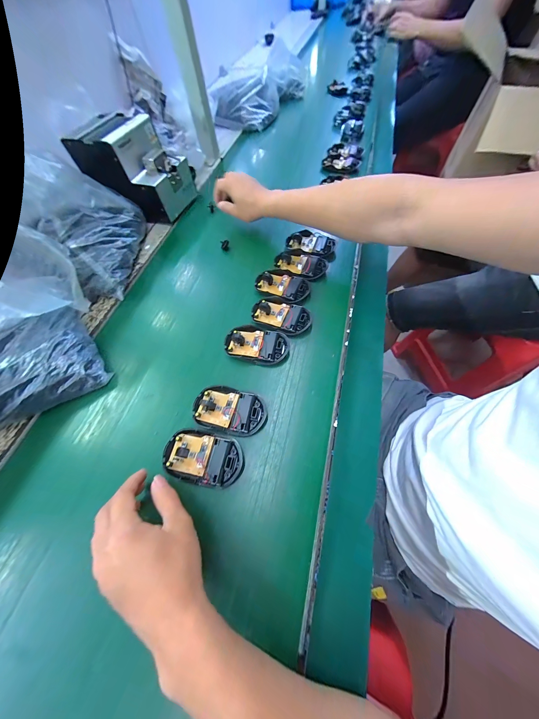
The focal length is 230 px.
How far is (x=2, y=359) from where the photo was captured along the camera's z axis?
297mm

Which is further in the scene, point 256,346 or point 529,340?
point 529,340

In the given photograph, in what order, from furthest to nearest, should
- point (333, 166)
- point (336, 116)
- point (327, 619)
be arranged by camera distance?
point (336, 116), point (333, 166), point (327, 619)

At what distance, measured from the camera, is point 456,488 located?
0.253 metres

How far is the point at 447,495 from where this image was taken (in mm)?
262

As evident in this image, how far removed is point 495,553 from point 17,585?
1.560ft

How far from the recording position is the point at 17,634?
8.97 inches

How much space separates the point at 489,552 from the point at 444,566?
14.2 cm

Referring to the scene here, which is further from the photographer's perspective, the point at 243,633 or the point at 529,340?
the point at 529,340

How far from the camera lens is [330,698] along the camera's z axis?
173 mm

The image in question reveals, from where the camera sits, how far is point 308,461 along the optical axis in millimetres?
283

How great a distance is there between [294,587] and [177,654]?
0.119 metres

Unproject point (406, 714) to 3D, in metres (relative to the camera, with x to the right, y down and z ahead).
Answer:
(0.203, 0.524, 0.346)

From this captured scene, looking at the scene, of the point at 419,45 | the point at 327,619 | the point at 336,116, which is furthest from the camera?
the point at 419,45

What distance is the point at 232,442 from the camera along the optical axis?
29.0cm

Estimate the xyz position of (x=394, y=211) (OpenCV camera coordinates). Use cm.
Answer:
(15.6, -18.4, 29.0)

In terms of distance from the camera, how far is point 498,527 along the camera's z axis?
204 millimetres

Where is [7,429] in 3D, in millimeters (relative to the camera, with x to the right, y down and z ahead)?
(-366, 97, 326)

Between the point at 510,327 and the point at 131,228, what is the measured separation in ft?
3.104

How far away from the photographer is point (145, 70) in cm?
64.7

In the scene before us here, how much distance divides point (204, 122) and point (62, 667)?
1.106m

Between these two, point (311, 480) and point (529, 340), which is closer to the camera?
point (311, 480)

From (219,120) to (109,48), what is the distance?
0.296 meters
